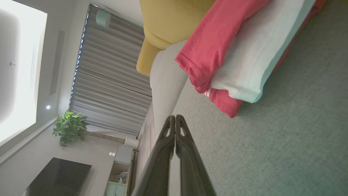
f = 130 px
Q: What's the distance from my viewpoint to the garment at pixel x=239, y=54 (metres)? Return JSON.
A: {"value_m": 0.144}
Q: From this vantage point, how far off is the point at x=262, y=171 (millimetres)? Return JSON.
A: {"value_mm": 125}
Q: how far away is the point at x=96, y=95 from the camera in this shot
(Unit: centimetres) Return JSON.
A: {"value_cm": 357.0}
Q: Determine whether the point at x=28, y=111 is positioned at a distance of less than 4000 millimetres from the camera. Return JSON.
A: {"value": true}
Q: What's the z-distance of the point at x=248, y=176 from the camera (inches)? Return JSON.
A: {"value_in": 5.3}
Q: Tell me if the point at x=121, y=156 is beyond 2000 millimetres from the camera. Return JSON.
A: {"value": true}
